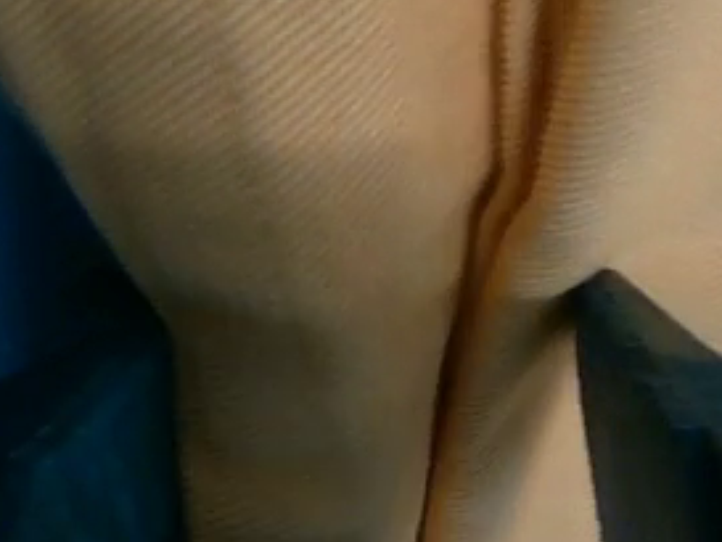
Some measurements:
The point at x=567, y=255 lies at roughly 129 millimeters from the camera.
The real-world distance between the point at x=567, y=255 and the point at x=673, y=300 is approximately 27 millimeters.
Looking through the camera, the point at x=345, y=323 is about 121 millimeters away.
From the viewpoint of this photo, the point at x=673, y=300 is 148 millimeters away.
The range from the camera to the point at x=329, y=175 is 110 millimeters.
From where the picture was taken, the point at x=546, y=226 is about 127 millimeters away.
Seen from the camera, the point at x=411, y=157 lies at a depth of 113 millimeters.
